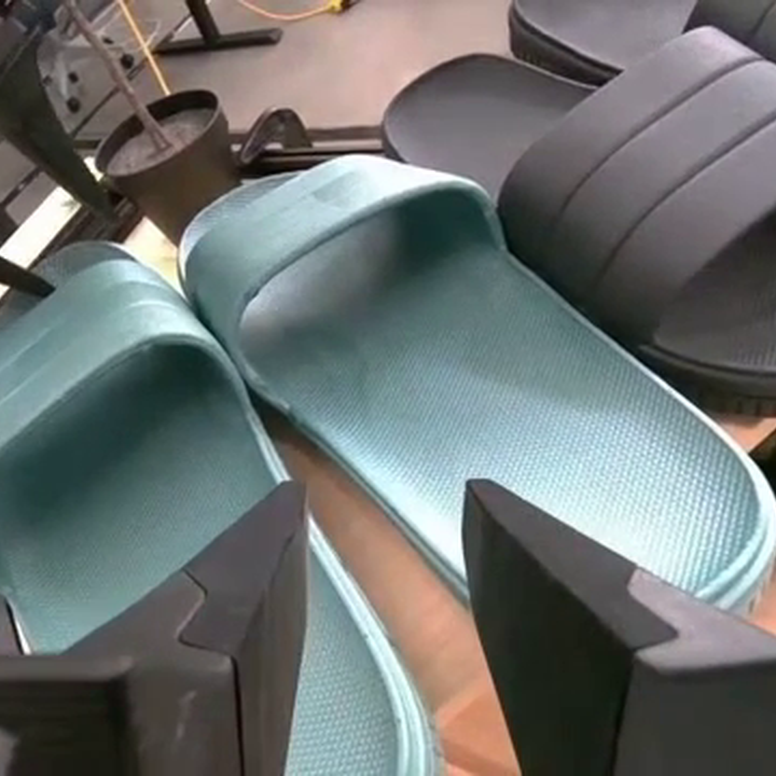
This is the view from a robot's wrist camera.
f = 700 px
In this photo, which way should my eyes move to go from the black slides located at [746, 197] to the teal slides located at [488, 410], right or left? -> Left.
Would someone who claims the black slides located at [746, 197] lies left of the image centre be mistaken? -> Yes.
